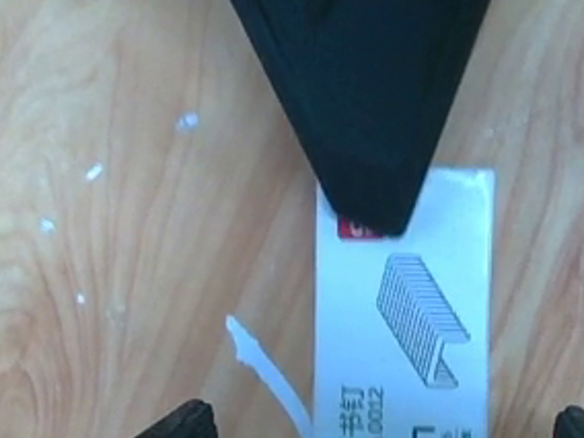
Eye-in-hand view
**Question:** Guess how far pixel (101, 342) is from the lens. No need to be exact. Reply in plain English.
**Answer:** The depth is 18cm.

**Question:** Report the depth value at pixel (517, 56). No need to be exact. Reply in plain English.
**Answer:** Pixel (517, 56) sits about 17cm away.

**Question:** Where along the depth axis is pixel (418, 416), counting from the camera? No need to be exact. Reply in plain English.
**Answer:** It's roughly 15cm from the lens.

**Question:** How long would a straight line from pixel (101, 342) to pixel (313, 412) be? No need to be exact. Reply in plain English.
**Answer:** Somewhere around 4cm.

